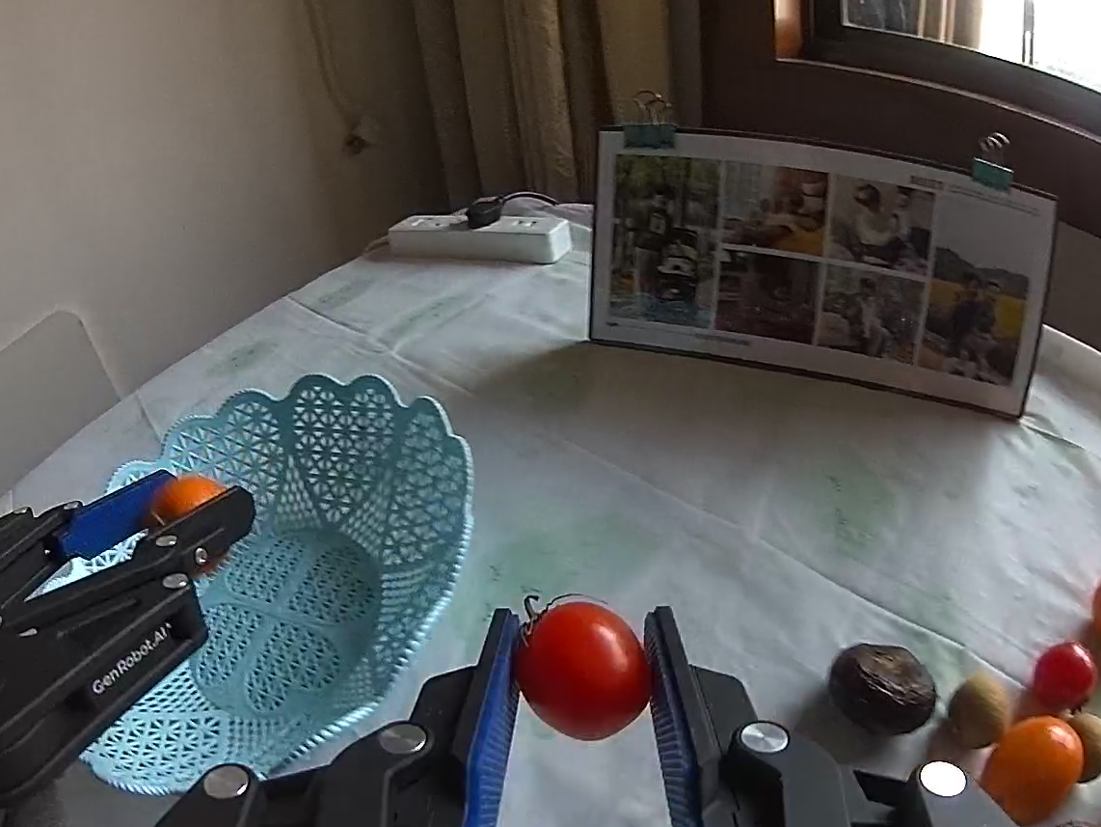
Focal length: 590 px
direct distance the red tomato near (579, 667)–the orange near (1030, 776): 16.3 cm
the red tomato near (579, 667) breadth: 2.7 cm
estimated depth of the orange near (1030, 776): 13.4 cm
